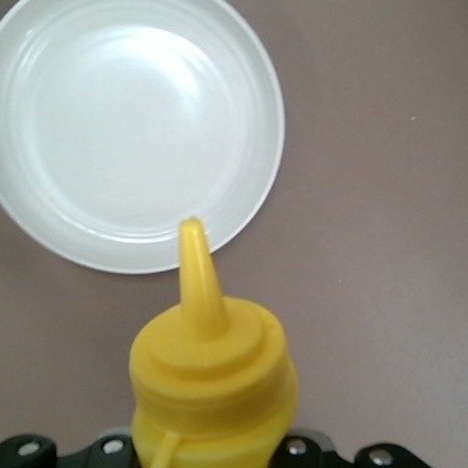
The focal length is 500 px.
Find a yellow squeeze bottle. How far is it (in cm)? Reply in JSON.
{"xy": [213, 375], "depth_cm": 10.6}
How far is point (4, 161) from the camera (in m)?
0.317
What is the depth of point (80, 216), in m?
0.342
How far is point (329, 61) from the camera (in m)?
0.364
